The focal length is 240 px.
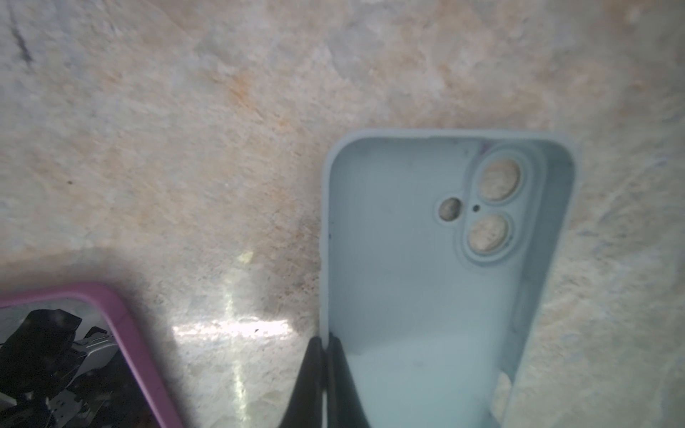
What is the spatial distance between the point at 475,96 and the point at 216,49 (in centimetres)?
7.9

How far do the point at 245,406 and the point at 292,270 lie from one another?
0.067 metres

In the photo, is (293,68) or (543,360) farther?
(543,360)

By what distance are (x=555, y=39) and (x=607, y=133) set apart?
0.035 m

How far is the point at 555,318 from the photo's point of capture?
3.82 inches

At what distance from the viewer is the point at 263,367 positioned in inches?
3.97

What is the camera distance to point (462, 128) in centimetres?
7.7

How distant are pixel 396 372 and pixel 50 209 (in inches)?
5.52

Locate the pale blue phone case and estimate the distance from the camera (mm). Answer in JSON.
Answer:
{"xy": [407, 259], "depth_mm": 87}

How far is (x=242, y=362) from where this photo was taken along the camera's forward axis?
0.100m

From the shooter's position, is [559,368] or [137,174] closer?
[137,174]

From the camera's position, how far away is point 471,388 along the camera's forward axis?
0.105 metres

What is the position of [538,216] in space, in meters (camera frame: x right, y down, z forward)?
(0.077, 0.001, 0.086)

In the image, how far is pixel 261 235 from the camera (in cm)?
8.6

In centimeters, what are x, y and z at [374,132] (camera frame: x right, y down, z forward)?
(1.6, -2.4, 7.5)

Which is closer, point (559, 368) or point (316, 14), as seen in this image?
point (316, 14)

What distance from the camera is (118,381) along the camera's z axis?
90mm

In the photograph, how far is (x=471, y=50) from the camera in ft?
0.234
